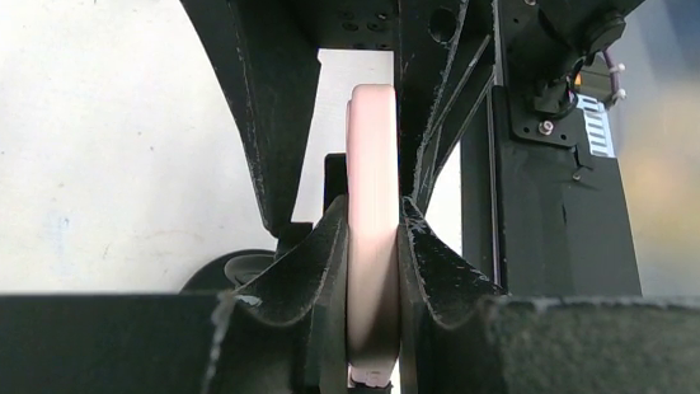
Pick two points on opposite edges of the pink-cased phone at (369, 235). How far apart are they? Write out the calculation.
Physical size ≈ 1.0 cm
Edges: (350, 235), (395, 235)
Size in pixels = 395 − 350 = 45 px
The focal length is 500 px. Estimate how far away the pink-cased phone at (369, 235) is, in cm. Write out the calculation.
Distance from the camera = focal length × physical size ÷ size in pixels = 500 × 1.0 ÷ 45 = 11.1 cm
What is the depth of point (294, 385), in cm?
5.6
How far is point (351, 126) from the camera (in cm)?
13.0
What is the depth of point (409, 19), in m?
0.133
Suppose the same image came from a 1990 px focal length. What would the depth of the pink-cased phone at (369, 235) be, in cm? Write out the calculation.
Distance from the camera = focal length × physical size ÷ size in pixels = 1990 × 1.0 ÷ 45 = 44.2 cm
